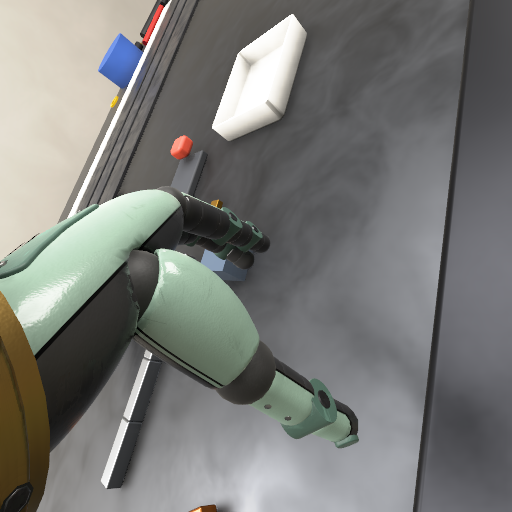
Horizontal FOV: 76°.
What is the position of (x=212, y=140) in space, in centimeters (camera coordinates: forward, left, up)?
(47.5, 6.3, 16.7)

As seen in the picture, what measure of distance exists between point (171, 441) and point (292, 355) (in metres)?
0.149

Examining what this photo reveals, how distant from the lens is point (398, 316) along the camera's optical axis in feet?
0.648

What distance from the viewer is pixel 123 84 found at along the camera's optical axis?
112.2cm

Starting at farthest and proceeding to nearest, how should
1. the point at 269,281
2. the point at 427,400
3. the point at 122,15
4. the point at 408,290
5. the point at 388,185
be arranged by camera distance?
the point at 122,15 > the point at 269,281 > the point at 388,185 > the point at 408,290 > the point at 427,400

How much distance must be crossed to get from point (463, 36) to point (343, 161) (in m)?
0.119

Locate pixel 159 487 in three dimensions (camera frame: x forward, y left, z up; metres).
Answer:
(0.282, 0.083, -0.199)

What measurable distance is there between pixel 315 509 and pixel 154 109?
79.3 centimetres

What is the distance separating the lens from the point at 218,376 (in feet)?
0.273

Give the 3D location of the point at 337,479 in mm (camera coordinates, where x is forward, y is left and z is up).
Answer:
(187, -46, -127)

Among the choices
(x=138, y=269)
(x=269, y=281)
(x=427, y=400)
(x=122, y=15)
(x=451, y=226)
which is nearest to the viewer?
(x=138, y=269)

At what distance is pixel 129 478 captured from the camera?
0.314 m

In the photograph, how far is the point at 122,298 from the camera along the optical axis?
0.067 metres

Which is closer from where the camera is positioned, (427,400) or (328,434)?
(328,434)

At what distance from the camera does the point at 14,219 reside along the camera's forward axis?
58.58 inches

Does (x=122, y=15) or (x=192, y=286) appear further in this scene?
(x=122, y=15)

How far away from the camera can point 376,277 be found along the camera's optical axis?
217mm

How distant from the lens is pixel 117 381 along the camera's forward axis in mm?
400

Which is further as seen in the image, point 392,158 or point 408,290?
point 392,158

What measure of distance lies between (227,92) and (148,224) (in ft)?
1.328

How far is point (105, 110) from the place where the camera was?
1.774 meters

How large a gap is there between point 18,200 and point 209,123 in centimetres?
142.1

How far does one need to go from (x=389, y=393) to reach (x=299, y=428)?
0.349 ft
